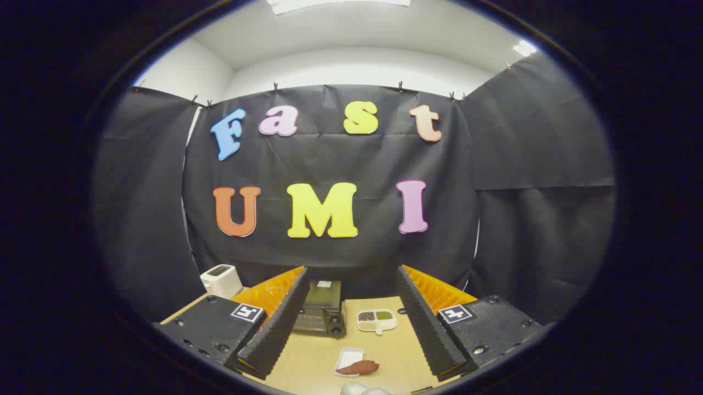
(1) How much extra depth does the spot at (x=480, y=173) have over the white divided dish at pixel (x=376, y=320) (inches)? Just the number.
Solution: 10.6
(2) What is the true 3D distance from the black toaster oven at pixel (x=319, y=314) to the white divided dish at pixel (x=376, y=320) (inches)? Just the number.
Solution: 11.3
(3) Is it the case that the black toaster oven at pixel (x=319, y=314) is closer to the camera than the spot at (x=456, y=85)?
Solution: yes
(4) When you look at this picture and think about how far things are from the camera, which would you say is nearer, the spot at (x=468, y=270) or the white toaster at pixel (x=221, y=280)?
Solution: white toaster at pixel (x=221, y=280)
